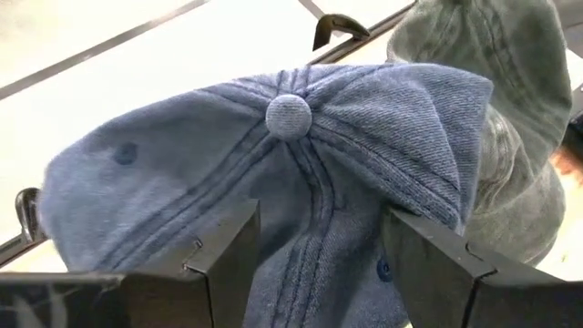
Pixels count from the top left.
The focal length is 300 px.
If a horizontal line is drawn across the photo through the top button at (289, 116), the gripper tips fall below it.
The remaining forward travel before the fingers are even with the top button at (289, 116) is 0.8 cm.
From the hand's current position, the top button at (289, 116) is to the left.
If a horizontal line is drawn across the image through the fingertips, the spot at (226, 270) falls below it.
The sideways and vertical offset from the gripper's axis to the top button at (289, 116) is 1.2 cm to the left and 3.6 cm up.
